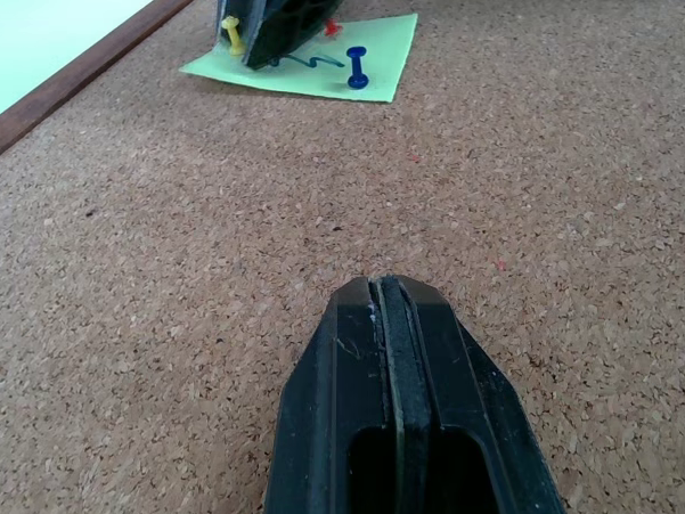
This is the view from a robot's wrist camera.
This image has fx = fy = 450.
> Of the dark blue pushpin at 357,67 and the spot at pixel 429,209, which lies nearer to the camera?
A: the dark blue pushpin at 357,67
B: the spot at pixel 429,209
B: the spot at pixel 429,209
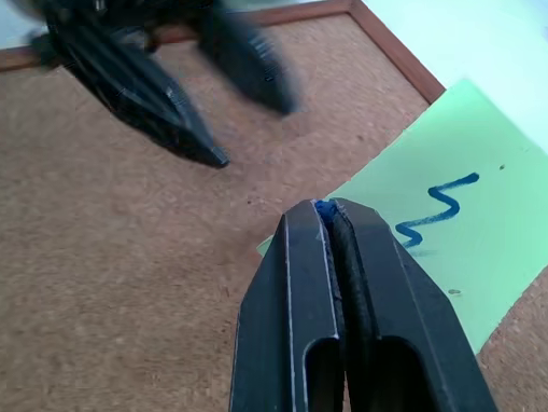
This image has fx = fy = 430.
> Of the green note at 474,221 and the spot at pixel 93,221, which lies nearer to the camera?
A: the spot at pixel 93,221
B: the green note at 474,221
B: the green note at 474,221
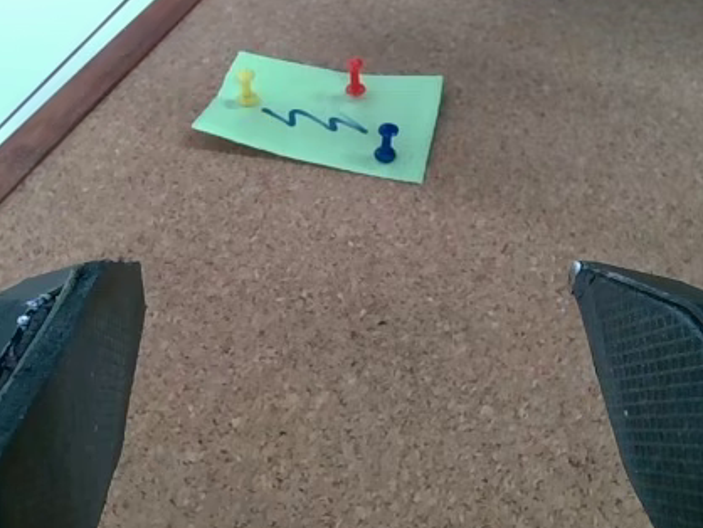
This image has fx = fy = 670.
> Of the spot at pixel 700,41 and the red pin at 355,79, which lies nearer to the camera?
A: the spot at pixel 700,41
B: the red pin at 355,79
B: the red pin at 355,79
